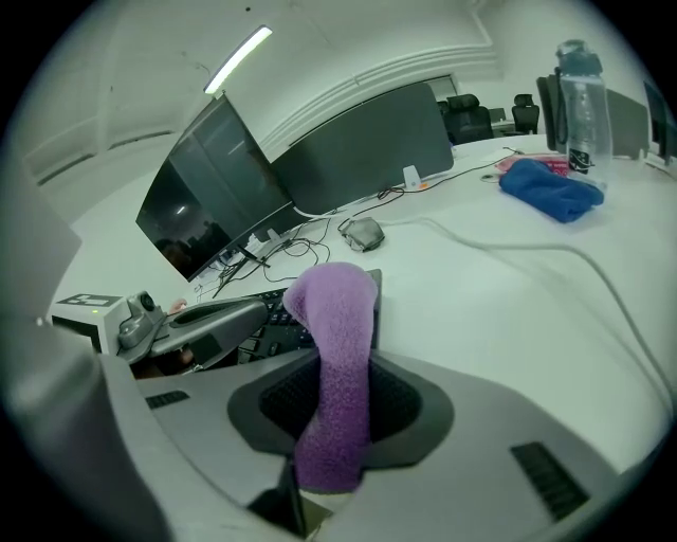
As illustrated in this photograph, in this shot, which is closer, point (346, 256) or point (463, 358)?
point (463, 358)

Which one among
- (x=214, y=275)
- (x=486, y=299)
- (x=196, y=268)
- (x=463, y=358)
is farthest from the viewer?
(x=214, y=275)

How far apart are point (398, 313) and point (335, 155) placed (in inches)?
17.57

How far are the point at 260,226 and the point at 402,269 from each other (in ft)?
1.362

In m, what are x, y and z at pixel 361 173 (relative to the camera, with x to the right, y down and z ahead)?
(0.056, -0.283, 0.415)

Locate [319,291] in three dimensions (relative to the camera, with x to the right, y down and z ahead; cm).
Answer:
(-1.5, 1.4, 10.7)

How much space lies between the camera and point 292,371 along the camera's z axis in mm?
68

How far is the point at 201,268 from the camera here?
50.8cm

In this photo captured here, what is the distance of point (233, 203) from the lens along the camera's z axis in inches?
15.06

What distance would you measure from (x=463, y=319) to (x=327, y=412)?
12.4 centimetres

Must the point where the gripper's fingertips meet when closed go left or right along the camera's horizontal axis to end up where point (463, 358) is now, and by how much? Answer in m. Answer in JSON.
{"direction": "right", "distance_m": 0.096}

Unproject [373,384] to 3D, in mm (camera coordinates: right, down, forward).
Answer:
(19, 66, 80)

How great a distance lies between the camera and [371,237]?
0.784ft

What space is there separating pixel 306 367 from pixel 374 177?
1.578ft

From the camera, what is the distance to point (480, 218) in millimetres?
185

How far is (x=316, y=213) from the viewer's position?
0.542 metres

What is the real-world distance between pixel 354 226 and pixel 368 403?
24.4 cm

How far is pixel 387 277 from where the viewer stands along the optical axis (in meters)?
0.192

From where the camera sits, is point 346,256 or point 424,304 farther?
point 346,256

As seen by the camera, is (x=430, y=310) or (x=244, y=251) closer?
(x=430, y=310)

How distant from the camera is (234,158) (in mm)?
307

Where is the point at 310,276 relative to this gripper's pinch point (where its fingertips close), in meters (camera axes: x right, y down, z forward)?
(-0.016, -0.049, 0.009)

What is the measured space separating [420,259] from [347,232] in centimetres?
13.3

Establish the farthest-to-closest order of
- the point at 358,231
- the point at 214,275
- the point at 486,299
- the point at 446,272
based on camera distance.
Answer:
the point at 214,275
the point at 358,231
the point at 446,272
the point at 486,299

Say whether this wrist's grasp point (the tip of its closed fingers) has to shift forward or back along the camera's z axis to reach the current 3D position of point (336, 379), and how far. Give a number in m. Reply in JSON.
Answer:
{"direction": "back", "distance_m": 0.027}

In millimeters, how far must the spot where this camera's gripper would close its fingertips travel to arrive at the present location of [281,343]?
86

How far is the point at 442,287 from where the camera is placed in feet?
0.473
